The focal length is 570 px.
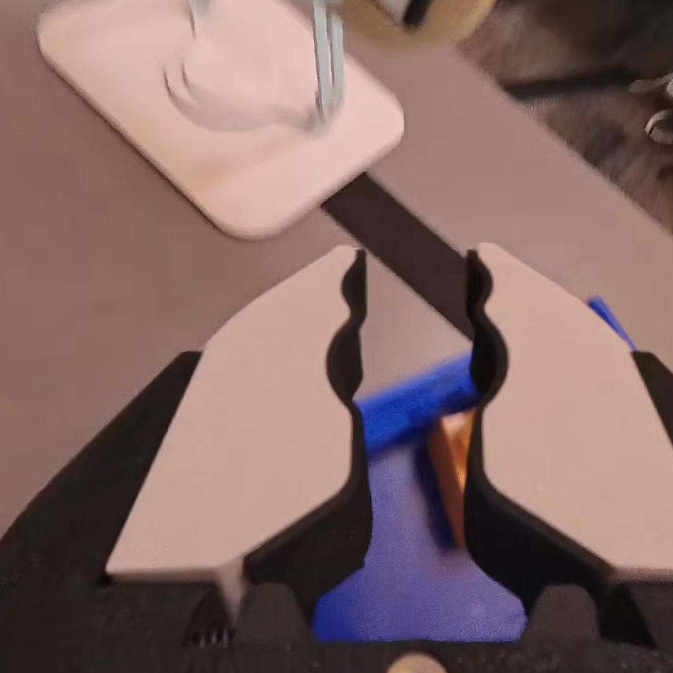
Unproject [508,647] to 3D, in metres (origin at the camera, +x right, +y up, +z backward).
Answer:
(0.016, -0.028, -0.054)

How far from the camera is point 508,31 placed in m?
1.465

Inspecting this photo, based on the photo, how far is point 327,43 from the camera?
328mm

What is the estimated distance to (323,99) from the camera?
0.377 metres

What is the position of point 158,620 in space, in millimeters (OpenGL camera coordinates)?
(-17, -29, -64)

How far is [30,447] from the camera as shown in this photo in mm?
323

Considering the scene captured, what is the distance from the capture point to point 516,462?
0.074 m

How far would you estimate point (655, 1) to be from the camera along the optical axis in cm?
159.0

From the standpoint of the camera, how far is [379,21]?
0.762ft

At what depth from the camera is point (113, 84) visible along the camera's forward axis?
0.402m

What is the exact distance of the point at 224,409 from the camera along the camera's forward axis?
87 millimetres
